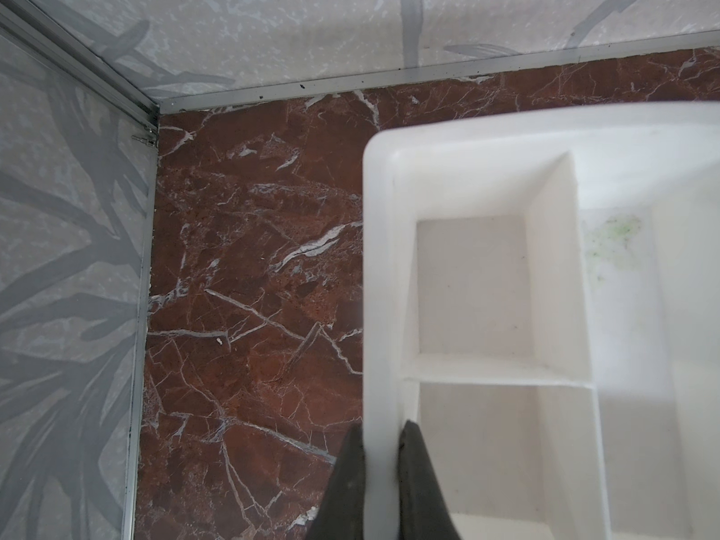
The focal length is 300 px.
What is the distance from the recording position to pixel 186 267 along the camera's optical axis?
0.402 m

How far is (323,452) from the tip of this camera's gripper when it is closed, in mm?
286

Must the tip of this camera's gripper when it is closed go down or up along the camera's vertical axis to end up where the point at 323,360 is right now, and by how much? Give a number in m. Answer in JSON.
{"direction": "down", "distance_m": 0.048}

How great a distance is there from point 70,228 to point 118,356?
162 mm

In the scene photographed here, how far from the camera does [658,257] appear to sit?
131 mm

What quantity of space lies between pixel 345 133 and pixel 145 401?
0.392 m

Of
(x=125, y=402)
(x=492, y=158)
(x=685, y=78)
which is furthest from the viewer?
(x=125, y=402)

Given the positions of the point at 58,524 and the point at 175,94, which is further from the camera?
the point at 175,94

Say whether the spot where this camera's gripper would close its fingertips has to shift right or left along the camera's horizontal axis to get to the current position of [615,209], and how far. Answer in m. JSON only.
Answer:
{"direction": "right", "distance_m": 0.115}

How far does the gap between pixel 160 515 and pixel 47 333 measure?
0.228 meters

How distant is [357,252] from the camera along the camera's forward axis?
1.193ft

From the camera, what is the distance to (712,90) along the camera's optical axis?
0.311 m

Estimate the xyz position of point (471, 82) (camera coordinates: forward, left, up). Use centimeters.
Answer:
(36.4, -14.0, 21.9)

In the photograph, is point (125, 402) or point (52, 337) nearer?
point (52, 337)

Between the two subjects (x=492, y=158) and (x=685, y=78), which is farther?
(x=685, y=78)

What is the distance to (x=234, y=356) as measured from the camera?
375 mm

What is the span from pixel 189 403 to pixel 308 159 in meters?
0.311

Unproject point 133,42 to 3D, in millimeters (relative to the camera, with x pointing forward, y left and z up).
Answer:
(376, 263, 250)

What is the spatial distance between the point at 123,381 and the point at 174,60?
399 millimetres

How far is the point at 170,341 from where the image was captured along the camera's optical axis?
39.2cm

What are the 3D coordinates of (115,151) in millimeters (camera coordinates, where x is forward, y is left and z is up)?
(444, 333, 152)

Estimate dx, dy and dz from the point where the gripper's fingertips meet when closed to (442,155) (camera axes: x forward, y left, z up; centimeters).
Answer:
(0.6, -2.0, 8.7)

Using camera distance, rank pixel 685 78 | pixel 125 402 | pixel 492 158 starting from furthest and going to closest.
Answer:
pixel 125 402
pixel 685 78
pixel 492 158

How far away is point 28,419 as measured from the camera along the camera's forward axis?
342mm

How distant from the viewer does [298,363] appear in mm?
359

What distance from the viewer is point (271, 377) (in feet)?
1.190

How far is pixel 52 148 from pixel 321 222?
0.310 meters
